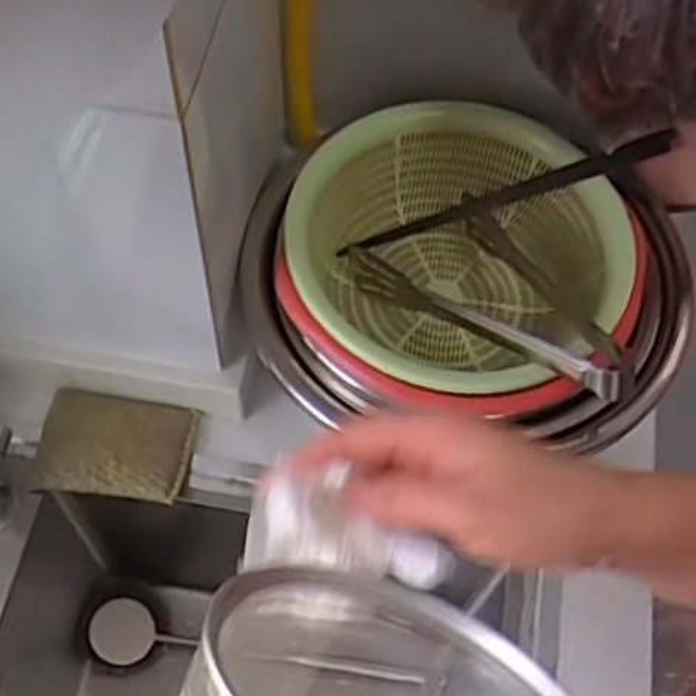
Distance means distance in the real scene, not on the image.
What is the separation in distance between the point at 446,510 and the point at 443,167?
1.387ft

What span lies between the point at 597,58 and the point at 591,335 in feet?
0.541

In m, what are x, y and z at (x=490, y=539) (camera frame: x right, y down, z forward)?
(0.055, 0.075, 0.332)

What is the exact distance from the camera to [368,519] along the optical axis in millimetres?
362

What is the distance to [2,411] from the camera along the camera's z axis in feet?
2.230

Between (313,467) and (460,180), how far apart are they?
401 millimetres

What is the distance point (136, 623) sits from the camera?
75.6cm

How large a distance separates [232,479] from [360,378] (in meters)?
0.147

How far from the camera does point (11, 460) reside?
65.4cm

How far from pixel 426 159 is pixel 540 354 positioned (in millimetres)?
211

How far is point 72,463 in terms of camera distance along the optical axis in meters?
0.638

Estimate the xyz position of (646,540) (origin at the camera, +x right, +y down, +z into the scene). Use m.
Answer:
(0.117, 0.077, 0.337)

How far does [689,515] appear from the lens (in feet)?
1.144

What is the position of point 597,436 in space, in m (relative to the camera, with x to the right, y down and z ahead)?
(0.167, 0.062, 0.584)

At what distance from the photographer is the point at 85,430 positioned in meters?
0.657

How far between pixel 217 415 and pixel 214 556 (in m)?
0.224

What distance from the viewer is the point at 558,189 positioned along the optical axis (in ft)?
2.199

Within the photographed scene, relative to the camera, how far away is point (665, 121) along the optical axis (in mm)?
548
